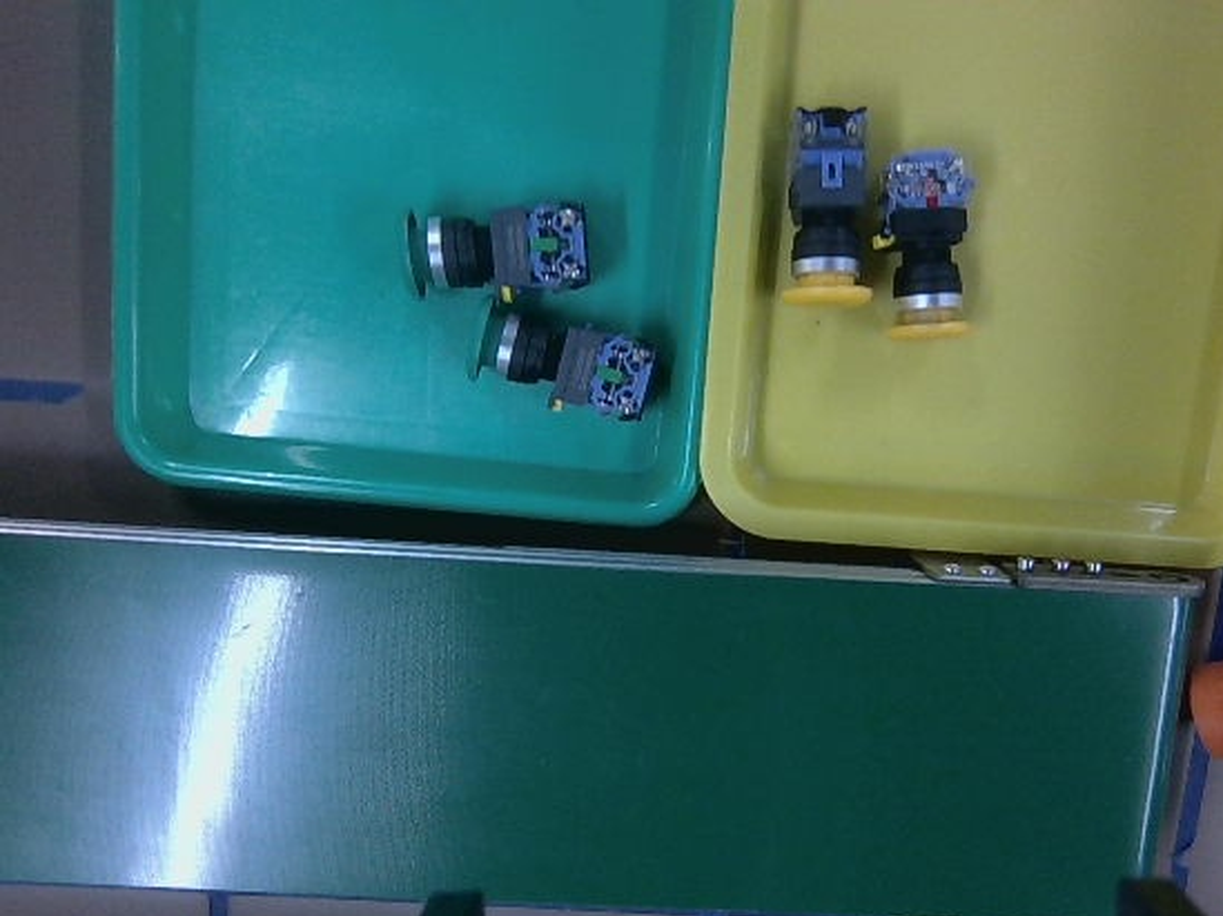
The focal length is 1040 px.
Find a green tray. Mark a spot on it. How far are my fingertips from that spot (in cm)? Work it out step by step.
Where the fingertips would meet: pixel (793, 908), depth ~ 16.0 cm
Green tray: pixel (284, 362), depth ~ 45.9 cm
Forward = object depth - fingertip depth = 45.9 - 16.0 = 29.9 cm
Right of the fingertips ~ -20.4 cm
Down from the fingertips ~ -13.4 cm
Straight-line distance = sqrt(forward**2 + right**2 + down**2) = sqrt(29.9**2 + (-20.4)**2 + (-13.4)**2) = 38.6 cm
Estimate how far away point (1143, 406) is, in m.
0.477
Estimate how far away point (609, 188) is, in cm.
45.3
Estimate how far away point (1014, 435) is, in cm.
47.8
